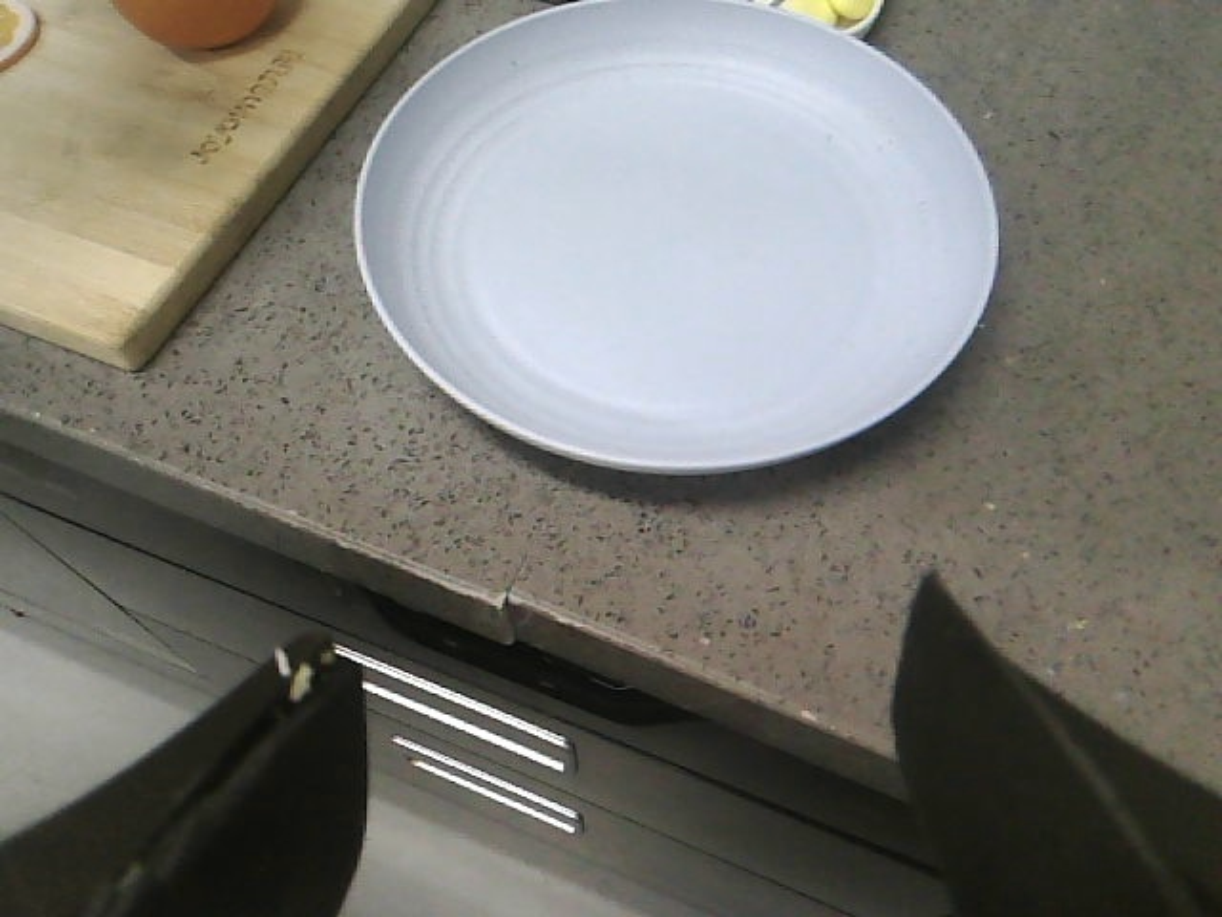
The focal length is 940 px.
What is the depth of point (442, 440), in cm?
32.2
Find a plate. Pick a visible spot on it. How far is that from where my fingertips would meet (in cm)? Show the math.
Where the fingertips would meet: at (629, 694), depth: about 11.7 cm
Plate: at (680, 237), depth: about 36.2 cm
Ahead = object depth - fingertip depth = 36.2 - 11.7 = 24.5 cm
Right of the fingertips: about 2.6 cm
Down from the fingertips: about -10.8 cm
Straight-line distance = sqrt(ahead^2 + right^2 + down^2) = sqrt(24.5^2 + 2.6^2 + (-10.8)^2) = 26.9 cm
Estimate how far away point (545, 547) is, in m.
0.302
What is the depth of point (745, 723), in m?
0.291
